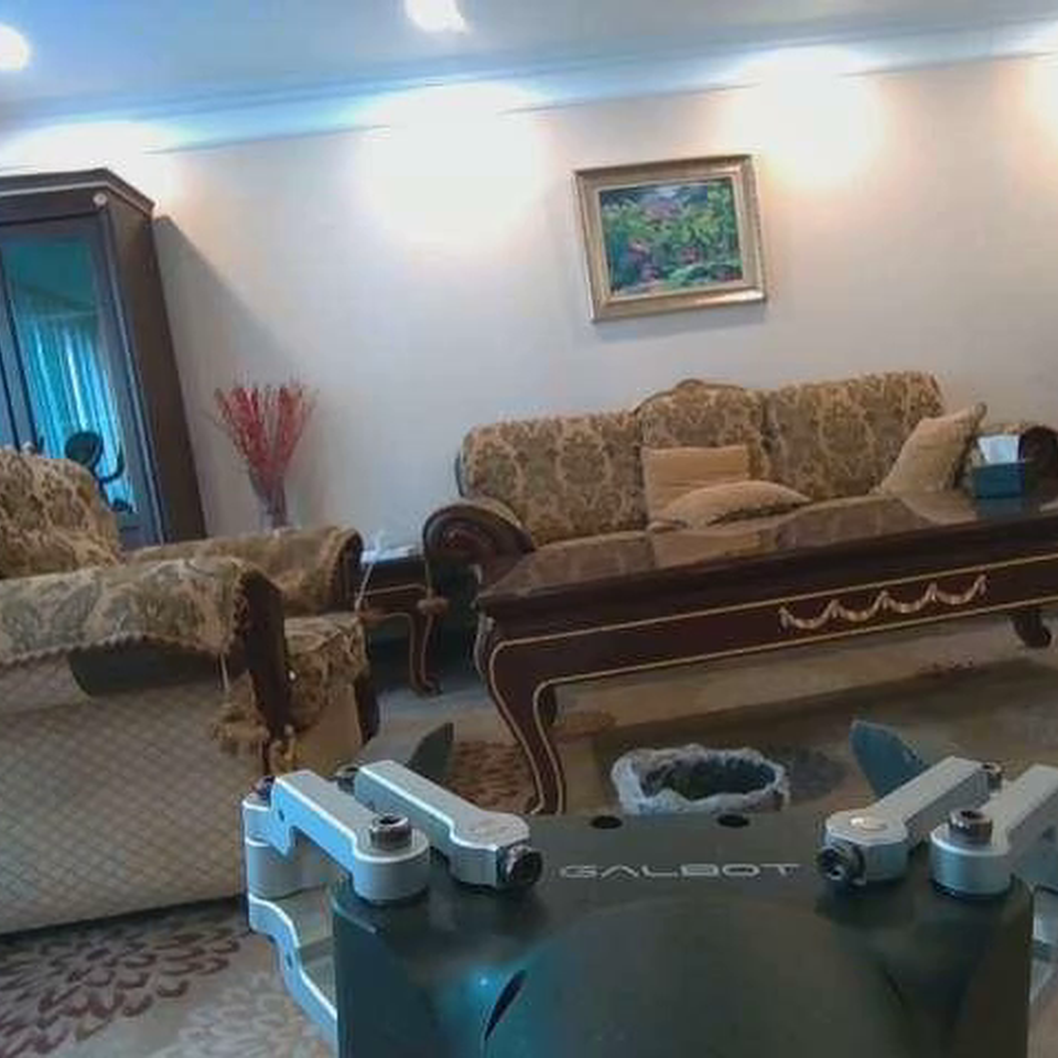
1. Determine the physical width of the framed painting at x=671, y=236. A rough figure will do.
31 inches.
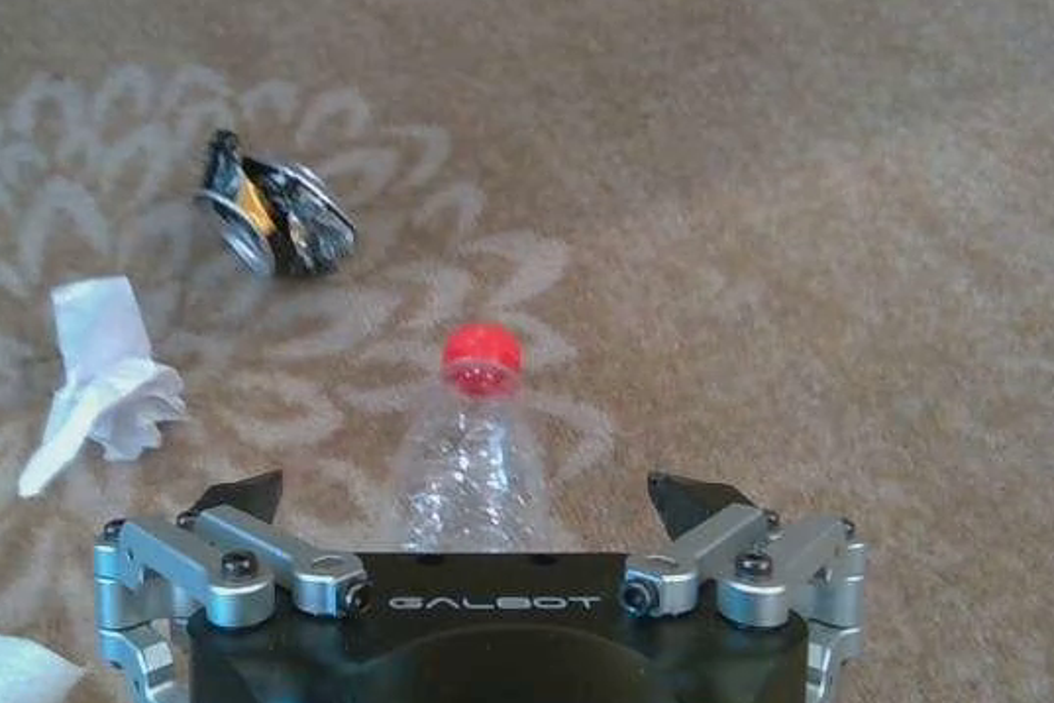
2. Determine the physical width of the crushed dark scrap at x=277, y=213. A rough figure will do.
3 inches.
